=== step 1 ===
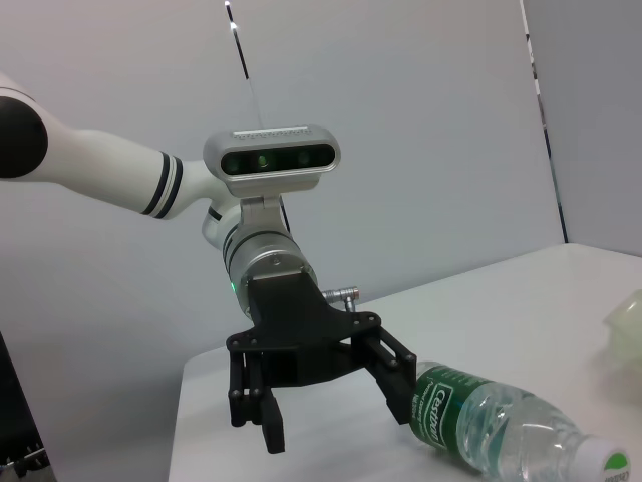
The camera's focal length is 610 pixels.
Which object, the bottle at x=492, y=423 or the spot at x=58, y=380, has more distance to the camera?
When the bottle at x=492, y=423 and the spot at x=58, y=380 are compared by camera distance, the farther is the spot at x=58, y=380.

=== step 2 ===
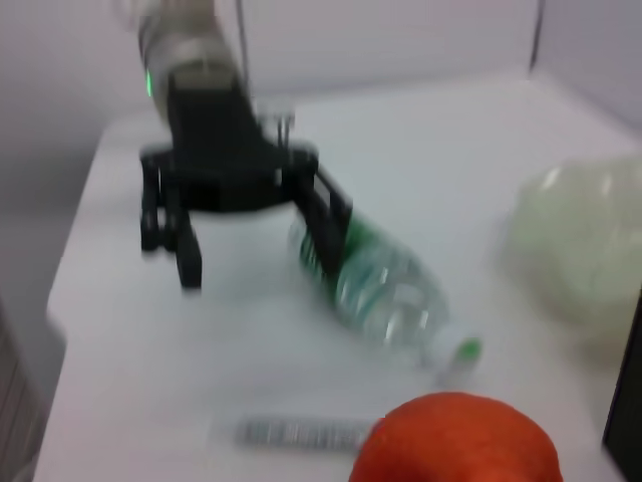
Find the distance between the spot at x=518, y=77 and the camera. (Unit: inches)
The range from the camera to the spot at x=518, y=77 is 34.6 inches.

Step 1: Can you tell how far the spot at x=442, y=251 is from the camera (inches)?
The spot at x=442, y=251 has a depth from the camera of 36.2 inches.

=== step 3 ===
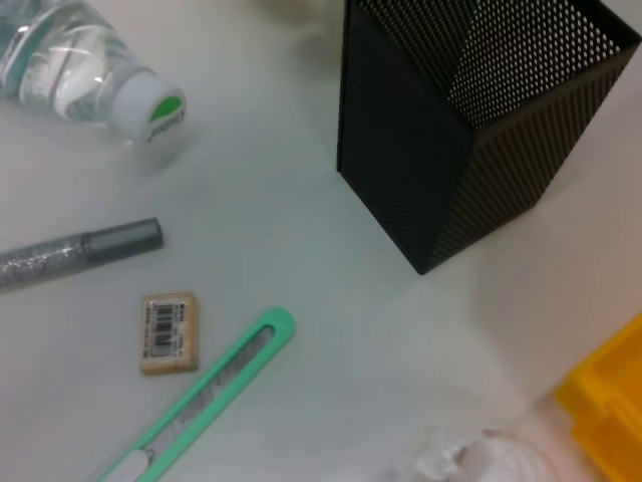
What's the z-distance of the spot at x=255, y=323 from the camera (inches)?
The depth of the spot at x=255, y=323 is 10.2 inches.

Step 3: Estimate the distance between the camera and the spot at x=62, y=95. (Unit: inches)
Seen from the camera, the spot at x=62, y=95 lies at a depth of 11.0 inches.

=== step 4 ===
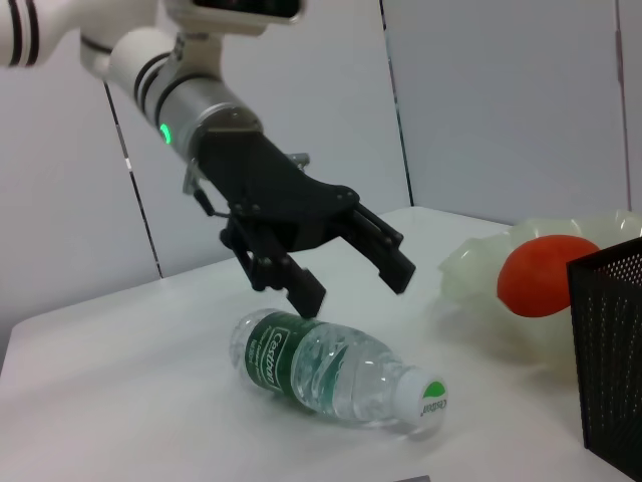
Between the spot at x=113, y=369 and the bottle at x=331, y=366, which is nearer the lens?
The nearer to the camera, of the bottle at x=331, y=366 and the spot at x=113, y=369, is the bottle at x=331, y=366.

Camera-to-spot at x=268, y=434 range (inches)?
In camera coordinates, the spot at x=268, y=434 has a depth of 16.3 inches.

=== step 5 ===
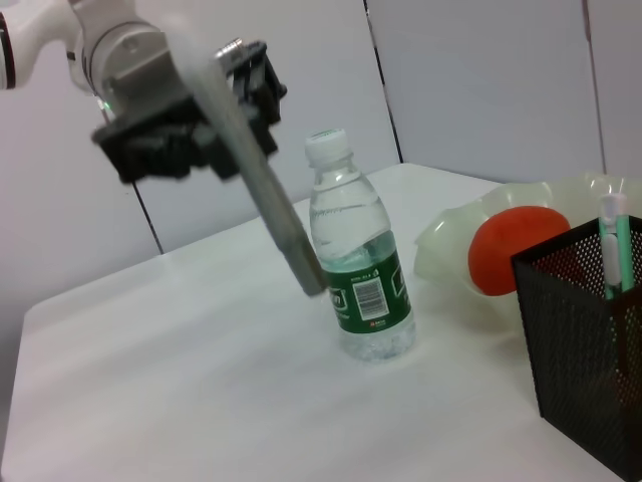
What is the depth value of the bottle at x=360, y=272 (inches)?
In this image, the depth of the bottle at x=360, y=272 is roughly 17.2 inches.

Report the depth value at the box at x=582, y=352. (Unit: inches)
The box at x=582, y=352 sits 11.9 inches from the camera.

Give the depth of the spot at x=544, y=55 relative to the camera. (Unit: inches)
The spot at x=544, y=55 sits 24.8 inches from the camera.

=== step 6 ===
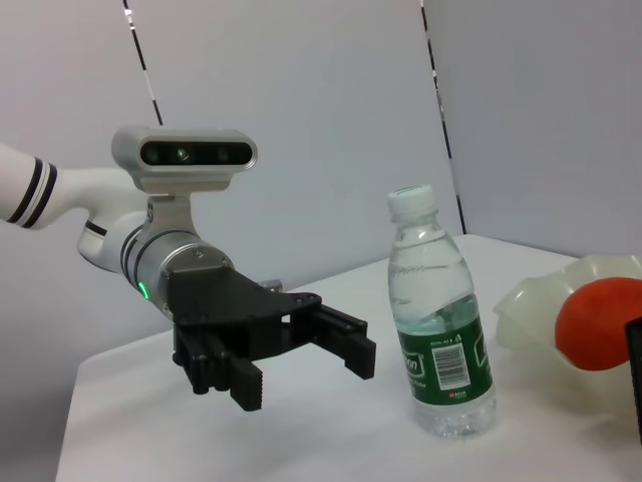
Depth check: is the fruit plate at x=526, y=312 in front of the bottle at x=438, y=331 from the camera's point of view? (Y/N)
N

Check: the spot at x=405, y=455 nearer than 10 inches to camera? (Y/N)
N

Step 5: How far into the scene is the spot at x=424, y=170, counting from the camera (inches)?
The spot at x=424, y=170 appears at a camera distance of 36.0 inches.

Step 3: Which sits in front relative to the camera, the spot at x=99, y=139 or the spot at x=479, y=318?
Of the spot at x=479, y=318 and the spot at x=99, y=139, the one nearer the lens is the spot at x=479, y=318.

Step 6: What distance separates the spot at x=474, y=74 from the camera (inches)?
The spot at x=474, y=74 is at a depth of 32.4 inches.

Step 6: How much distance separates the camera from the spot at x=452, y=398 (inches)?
The distance between the lens and the spot at x=452, y=398 is 16.5 inches.

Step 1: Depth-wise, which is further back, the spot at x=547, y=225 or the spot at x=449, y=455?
When the spot at x=547, y=225 and the spot at x=449, y=455 are compared by camera distance, the farther is the spot at x=547, y=225.

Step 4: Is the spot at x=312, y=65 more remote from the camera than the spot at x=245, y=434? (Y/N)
Y

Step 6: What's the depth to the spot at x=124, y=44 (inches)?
In camera coordinates, the spot at x=124, y=44 has a depth of 31.3 inches.

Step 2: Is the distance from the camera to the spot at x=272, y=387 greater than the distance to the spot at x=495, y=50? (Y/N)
N

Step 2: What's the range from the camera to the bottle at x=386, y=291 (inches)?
The bottle at x=386, y=291 sits 15.3 inches from the camera.

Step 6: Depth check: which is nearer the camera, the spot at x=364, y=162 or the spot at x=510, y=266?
Of the spot at x=364, y=162 and the spot at x=510, y=266, the one in front from the camera's view is the spot at x=510, y=266.

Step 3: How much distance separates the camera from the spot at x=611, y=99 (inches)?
The z-distance from the camera to the spot at x=611, y=99 is 12.8 inches.

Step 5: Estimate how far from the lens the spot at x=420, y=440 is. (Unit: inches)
The spot at x=420, y=440 appears at a camera distance of 14.9 inches.

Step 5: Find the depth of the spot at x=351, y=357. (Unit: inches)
Looking through the camera, the spot at x=351, y=357 is about 19.2 inches away.

